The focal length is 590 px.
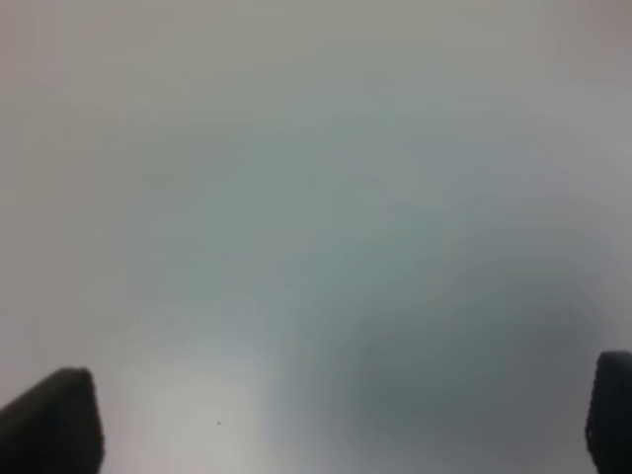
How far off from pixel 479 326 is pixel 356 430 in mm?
80

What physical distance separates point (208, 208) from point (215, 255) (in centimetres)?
2.6

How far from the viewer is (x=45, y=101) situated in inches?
13.20

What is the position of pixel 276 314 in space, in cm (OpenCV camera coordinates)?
(-1.9, 3.8, 30.7)

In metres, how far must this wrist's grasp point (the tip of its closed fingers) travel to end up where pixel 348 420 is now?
0.18

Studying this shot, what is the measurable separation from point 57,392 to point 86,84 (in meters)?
0.27

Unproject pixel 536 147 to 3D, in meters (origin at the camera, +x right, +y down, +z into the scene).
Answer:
(0.117, -0.049, 0.316)

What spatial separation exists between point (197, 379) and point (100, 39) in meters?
0.20

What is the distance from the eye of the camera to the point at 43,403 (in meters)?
0.10

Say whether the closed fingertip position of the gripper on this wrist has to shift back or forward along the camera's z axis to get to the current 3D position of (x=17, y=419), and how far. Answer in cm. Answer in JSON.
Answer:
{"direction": "back", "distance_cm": 2.4}

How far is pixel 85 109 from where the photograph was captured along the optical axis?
333 millimetres

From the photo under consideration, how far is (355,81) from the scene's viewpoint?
328mm

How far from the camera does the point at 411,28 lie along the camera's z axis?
1.085 feet

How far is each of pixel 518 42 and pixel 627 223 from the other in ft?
0.37

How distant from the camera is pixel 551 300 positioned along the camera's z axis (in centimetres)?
30.1

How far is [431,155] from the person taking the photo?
318 mm

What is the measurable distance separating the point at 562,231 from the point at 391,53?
131 mm

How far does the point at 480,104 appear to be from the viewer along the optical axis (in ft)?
1.05

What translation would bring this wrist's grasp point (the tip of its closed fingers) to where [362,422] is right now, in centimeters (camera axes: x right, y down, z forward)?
(2.0, 5.9, 17.5)

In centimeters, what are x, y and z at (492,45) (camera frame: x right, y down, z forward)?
(9.7, -10.6, 32.7)

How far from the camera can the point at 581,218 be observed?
1.010 feet

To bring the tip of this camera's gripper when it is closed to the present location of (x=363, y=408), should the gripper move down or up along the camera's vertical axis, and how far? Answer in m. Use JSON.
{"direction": "down", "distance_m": 0.052}
